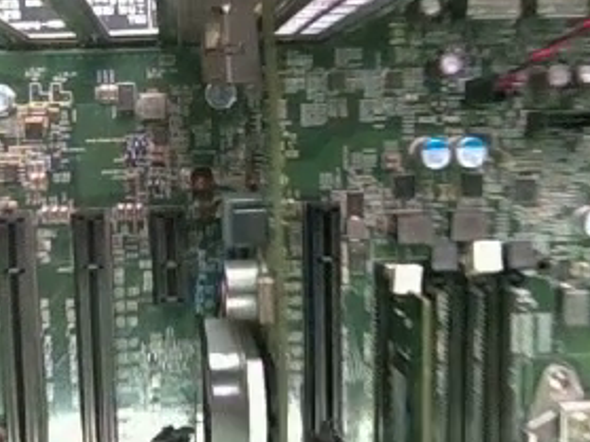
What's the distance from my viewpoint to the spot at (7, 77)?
about 21.3 cm
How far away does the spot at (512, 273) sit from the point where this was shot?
about 22.6 cm
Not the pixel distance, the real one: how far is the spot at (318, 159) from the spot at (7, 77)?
about 8.6 cm
